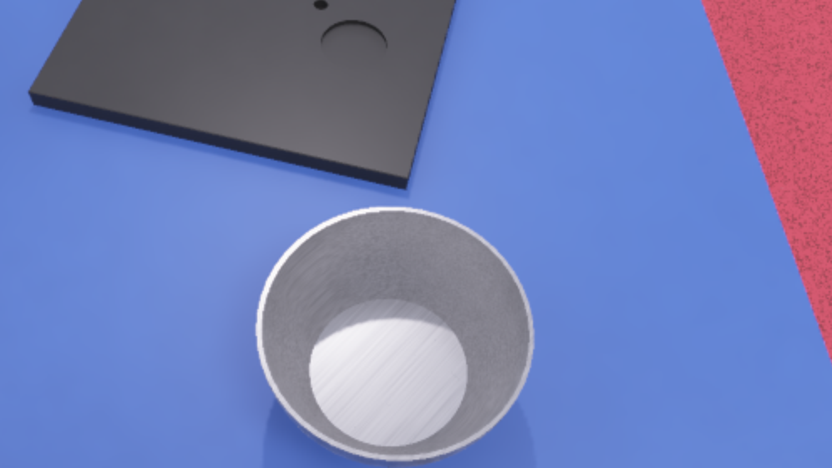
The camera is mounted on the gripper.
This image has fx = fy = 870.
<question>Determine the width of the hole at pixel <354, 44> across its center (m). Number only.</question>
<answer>0.038</answer>
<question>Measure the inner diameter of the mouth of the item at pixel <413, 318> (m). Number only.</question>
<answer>0.110</answer>
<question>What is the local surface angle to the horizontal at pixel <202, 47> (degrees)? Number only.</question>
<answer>0</answer>
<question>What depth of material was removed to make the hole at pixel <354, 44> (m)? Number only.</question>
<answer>0.003</answer>
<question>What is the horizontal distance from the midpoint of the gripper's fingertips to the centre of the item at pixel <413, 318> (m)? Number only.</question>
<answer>0.133</answer>
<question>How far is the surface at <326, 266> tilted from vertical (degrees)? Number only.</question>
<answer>21</answer>
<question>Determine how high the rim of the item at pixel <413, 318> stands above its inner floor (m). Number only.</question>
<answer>0.049</answer>
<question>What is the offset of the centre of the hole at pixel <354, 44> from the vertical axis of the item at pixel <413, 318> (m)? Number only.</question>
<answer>0.195</answer>
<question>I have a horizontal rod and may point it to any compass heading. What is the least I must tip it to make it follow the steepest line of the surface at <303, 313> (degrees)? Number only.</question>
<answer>61</answer>
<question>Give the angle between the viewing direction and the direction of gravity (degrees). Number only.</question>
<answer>31</answer>
